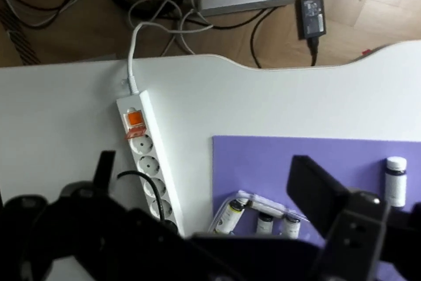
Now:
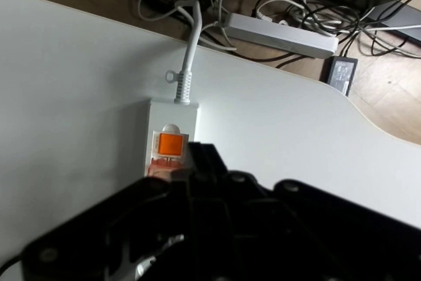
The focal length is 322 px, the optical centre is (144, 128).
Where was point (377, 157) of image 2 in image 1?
[254, 84]
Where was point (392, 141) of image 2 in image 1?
[257, 72]
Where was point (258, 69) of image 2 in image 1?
[169, 60]
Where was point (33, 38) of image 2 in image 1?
[50, 86]
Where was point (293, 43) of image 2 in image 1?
[258, 2]
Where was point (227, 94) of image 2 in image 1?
[159, 79]
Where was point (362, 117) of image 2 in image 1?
[235, 65]
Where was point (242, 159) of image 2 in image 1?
[181, 112]
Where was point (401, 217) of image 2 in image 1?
[282, 114]
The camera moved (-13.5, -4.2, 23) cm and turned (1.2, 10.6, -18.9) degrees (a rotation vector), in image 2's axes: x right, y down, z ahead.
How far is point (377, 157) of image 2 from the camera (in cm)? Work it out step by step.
Match in image 1: (254, 84)
Lens distortion: small
Corrected for the turn = (254, 84) rotated by (-1.2, -10.6, 18.9) degrees = (198, 119)
Parallax in x = 198 − 377 = -179 px
Pixels from centre = 198 − 144 = 54 px
Depth = (focal length × move right − pixels from centre × move ahead) ÷ parallax = (322 × (-13.5) − 54 × 23) ÷ (-179) = (-4347 − 1242) ÷ (-179) = -5589 ÷ (-179) = 31.2 cm
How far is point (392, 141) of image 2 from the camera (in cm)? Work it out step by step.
Match in image 1: (257, 72)
Lens distortion: small
Corrected for the turn = (257, 72) rotated by (-1.2, -10.6, 18.9) degrees = (204, 110)
Parallax in x = 204 − 392 = -188 px
Pixels from centre = 204 − 144 = 60 px
Depth = (focal length × move right − pixels from centre × move ahead) ÷ parallax = (322 × (-13.5) − 60 × 23) ÷ (-188) = (-4347 − 1380) ÷ (-188) = -5727 ÷ (-188) = 30.5 cm
